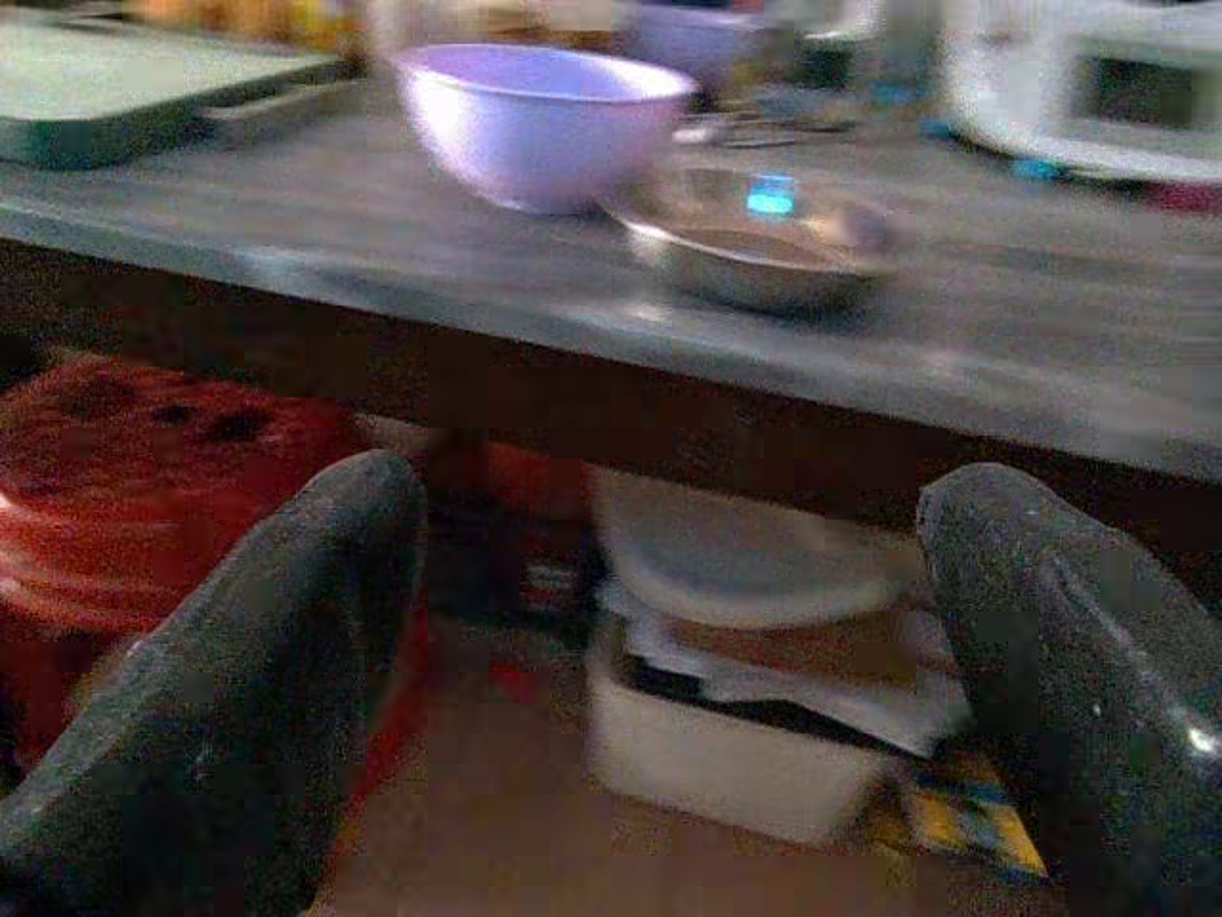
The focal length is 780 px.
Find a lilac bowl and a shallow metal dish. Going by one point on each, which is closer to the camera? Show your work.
Lilac bowl: pixel (541, 128), depth ≈ 33.2 cm
Shallow metal dish: pixel (753, 239), depth ≈ 36.7 cm
Comparison: 33.2 < 36.7
Answer: lilac bowl
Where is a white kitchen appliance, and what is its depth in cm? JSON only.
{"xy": [1100, 86], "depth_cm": 56.9}
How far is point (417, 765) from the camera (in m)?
0.850
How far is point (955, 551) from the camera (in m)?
0.090
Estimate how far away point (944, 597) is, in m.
0.093
